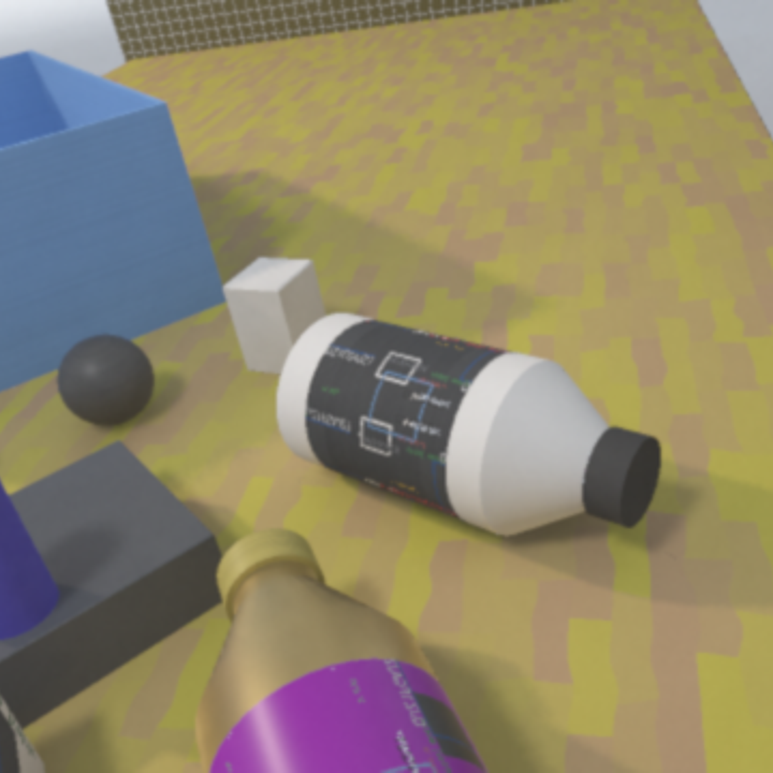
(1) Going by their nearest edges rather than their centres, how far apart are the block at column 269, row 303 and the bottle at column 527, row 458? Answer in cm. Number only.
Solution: 6
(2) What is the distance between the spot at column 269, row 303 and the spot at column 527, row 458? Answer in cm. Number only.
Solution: 18
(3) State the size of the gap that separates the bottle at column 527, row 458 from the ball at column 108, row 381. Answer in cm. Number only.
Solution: 10
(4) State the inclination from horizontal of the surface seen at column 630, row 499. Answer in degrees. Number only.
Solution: 89
